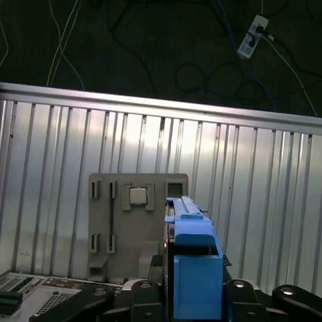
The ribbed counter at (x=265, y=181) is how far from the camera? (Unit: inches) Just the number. 22.0
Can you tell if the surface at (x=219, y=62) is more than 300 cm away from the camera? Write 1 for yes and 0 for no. 0
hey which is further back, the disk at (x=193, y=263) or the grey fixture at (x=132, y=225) grey fixture
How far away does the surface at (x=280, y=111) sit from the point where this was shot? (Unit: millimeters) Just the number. 1390
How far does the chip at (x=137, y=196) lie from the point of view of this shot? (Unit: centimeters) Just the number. 54.3
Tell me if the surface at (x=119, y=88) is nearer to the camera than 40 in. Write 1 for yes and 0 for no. 0
